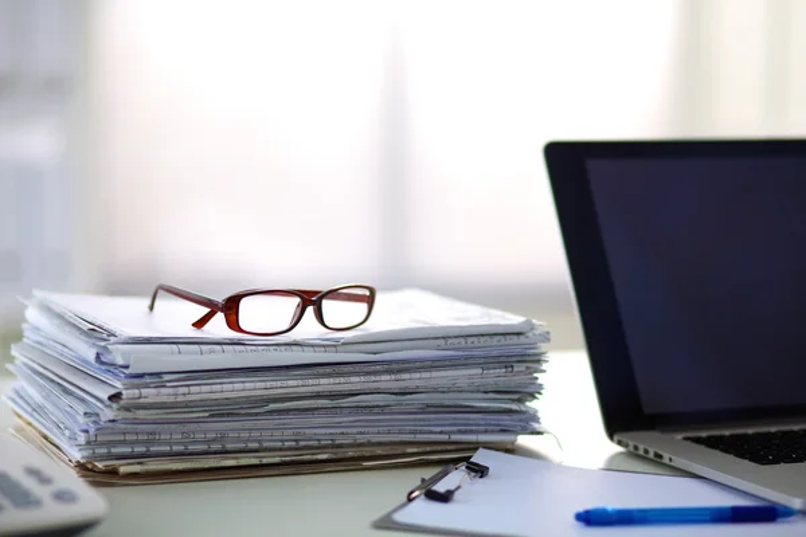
Of the eyeglasses and the clipboard clip @ (442, 474), the one nearer the lens is the clipboard clip.
In camera coordinates, the blue pen has a depth of 1.01m.
The photo places the spot at pixel (709, 228) at a depth of 1.27m.
Measured from the camera, the brown eyeglass frame is 1.15m away.
Measured point to point, the clipboard clip @ (442, 474) and the eyeglasses @ (282, 308) are 0.25m apart.
